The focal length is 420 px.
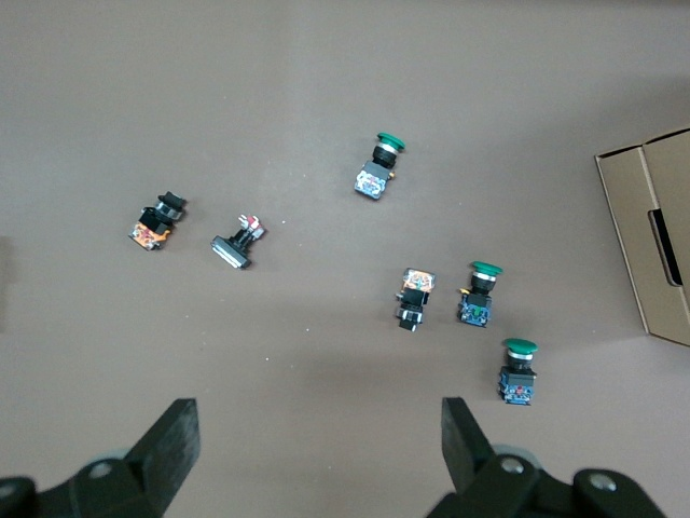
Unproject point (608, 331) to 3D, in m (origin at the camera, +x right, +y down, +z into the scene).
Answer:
(0.337, 0.092, 0.534)

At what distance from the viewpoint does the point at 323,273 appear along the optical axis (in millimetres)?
546

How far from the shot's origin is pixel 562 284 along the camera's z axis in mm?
534

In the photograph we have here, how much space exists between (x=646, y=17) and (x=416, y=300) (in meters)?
0.45

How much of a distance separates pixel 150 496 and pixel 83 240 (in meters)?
0.54

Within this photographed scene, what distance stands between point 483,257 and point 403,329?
13.9cm

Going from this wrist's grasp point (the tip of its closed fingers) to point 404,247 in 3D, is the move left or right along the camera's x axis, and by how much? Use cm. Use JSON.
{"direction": "right", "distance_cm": 8.5}

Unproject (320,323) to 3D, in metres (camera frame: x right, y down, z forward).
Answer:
(-0.035, 0.082, 0.551)

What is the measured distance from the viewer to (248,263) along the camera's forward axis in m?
0.53

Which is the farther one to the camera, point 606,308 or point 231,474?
point 231,474

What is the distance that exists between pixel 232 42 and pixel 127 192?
9.42 inches

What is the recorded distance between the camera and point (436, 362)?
54.7 centimetres

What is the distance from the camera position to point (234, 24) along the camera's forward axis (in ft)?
1.75

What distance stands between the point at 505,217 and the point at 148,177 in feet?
1.54

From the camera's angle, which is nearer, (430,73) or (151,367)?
(430,73)

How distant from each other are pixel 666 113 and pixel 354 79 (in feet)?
1.29

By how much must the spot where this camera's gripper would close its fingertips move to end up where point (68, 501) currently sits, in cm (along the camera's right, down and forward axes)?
(-5.5, -0.3, -6.5)

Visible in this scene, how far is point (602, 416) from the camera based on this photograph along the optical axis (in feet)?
1.77

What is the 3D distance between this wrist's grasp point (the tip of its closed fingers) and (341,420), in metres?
0.42

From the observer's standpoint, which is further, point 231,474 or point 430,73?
point 231,474

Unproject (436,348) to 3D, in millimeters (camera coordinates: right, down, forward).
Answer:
(116, 114, 546)

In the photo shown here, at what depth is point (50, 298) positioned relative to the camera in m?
0.56

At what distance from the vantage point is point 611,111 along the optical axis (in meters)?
0.52

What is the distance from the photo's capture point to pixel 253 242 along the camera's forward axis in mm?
547

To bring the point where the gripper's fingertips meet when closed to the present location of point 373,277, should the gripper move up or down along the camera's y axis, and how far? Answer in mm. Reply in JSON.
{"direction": "up", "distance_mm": 37}
